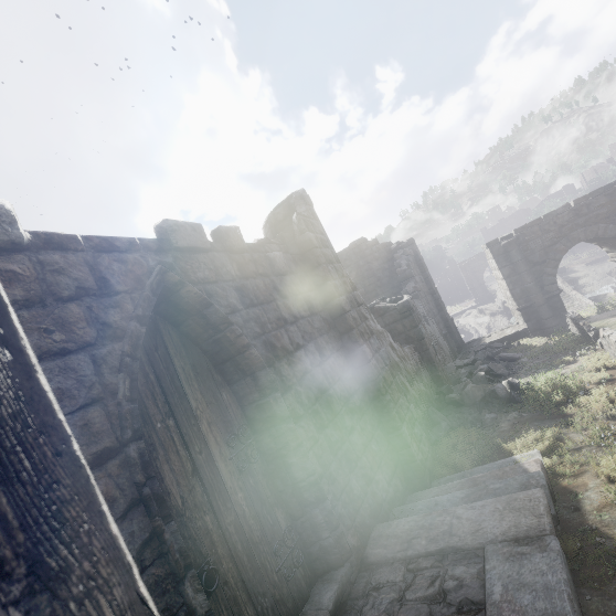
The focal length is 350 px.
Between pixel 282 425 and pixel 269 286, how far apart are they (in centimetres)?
217

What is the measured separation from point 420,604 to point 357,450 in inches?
90.6

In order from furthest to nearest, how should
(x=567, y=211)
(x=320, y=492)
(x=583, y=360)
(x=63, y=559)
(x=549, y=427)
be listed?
(x=567, y=211)
(x=583, y=360)
(x=549, y=427)
(x=320, y=492)
(x=63, y=559)

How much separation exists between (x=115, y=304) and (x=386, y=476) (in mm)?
5205

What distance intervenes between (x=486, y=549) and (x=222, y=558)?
2864 mm

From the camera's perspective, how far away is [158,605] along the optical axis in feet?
8.10

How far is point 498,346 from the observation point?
57.0ft

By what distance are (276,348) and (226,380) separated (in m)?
0.88

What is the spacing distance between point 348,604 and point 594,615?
2.53m

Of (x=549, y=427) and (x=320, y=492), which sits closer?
(x=320, y=492)

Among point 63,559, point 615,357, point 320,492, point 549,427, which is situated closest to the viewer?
point 63,559

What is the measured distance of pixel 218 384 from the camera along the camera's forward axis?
13.9ft

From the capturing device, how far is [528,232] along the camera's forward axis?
57.7 ft

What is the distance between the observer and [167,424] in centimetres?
349

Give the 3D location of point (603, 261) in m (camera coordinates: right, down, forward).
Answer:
(35.20, -5.53, 40.77)

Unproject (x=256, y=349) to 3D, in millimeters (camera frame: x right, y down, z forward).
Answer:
(-664, 551, 4625)

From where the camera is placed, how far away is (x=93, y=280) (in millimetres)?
3081

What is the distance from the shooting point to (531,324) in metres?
17.9

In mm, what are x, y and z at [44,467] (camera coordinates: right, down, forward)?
(-374, 228, 511)

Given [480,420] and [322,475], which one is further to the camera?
[480,420]

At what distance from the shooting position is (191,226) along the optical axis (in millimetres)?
4390

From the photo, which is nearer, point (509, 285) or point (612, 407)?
point (612, 407)

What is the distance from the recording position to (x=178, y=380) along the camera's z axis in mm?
3793
